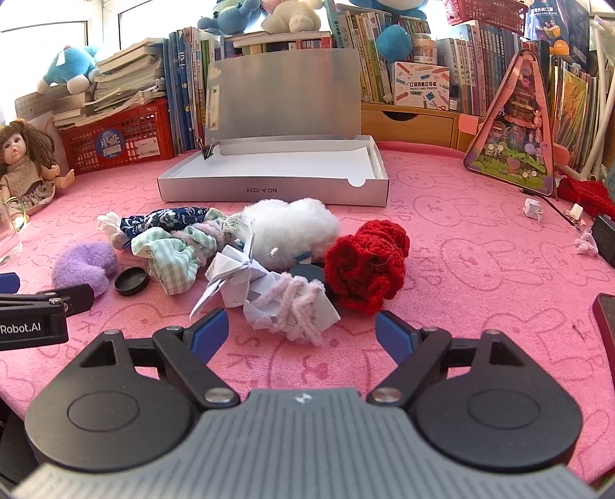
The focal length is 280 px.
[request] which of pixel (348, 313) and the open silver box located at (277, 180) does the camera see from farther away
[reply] The open silver box located at (277, 180).
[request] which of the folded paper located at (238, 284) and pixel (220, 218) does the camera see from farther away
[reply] Pixel (220, 218).
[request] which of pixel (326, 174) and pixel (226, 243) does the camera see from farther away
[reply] Pixel (326, 174).
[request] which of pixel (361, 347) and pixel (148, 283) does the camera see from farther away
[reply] Pixel (148, 283).
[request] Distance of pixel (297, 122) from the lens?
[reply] 52.2 cm.
